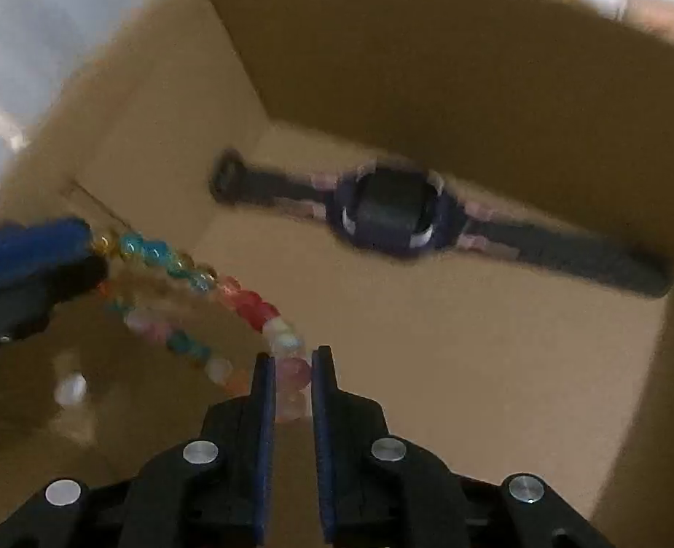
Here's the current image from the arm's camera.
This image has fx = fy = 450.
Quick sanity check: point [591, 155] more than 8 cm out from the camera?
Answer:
Yes
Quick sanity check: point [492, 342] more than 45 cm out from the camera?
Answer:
No
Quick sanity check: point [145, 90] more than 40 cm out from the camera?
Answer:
No
